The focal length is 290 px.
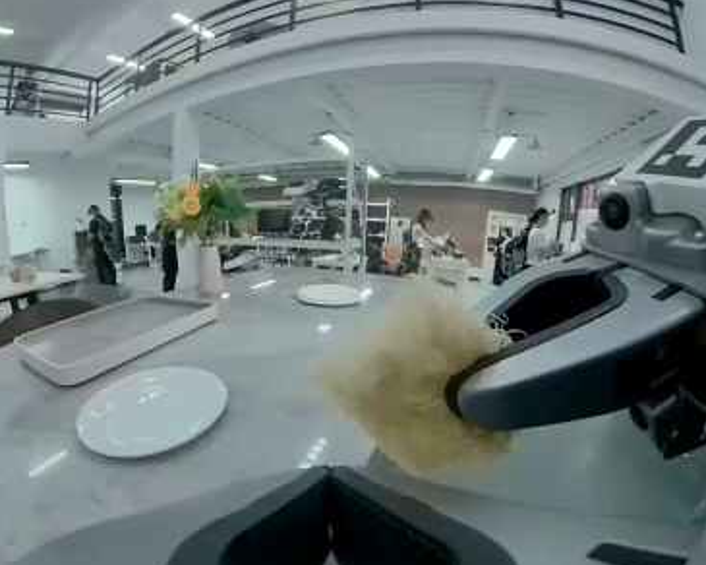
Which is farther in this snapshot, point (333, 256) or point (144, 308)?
point (333, 256)

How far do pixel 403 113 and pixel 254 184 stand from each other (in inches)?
81.43

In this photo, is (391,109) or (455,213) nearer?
(391,109)

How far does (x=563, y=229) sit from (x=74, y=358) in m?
5.82

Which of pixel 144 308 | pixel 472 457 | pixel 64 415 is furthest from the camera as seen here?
pixel 144 308

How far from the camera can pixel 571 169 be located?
4190 millimetres

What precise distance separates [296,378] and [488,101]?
381.6cm

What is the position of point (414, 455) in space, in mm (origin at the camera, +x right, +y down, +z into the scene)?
(28, 72, 110)

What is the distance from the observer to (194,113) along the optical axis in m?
3.14

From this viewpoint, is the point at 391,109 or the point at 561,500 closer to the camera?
the point at 561,500

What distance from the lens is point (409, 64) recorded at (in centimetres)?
237.1

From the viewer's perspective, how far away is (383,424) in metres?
0.11

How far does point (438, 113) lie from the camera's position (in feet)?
11.48

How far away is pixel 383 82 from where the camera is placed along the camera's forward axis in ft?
9.27

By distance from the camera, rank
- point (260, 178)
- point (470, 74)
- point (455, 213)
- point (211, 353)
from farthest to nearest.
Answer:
1. point (455, 213)
2. point (260, 178)
3. point (470, 74)
4. point (211, 353)

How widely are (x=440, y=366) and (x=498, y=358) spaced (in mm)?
22

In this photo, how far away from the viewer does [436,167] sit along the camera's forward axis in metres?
5.29

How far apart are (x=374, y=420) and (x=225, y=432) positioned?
7.01 inches

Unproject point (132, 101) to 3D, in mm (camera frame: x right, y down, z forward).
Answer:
(-2882, -2587, 3102)

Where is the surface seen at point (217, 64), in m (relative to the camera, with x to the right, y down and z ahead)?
(-1.394, -2.431, 2.686)

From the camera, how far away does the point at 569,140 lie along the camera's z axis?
11.730 feet

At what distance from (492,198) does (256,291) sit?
193.28 inches

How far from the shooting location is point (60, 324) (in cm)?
37.7
